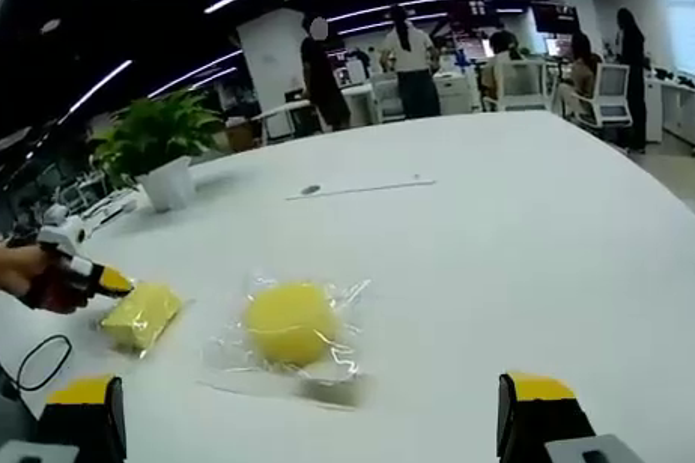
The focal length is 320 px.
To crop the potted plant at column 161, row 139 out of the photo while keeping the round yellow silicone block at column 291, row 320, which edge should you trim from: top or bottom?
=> top
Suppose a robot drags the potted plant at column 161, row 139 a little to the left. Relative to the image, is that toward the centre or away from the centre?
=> away from the centre
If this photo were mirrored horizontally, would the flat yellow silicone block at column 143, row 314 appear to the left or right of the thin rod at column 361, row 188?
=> right
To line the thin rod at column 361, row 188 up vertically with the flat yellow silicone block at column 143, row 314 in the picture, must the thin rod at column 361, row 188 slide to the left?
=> yes
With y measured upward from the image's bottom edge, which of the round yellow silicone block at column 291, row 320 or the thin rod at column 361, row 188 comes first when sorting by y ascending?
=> the round yellow silicone block
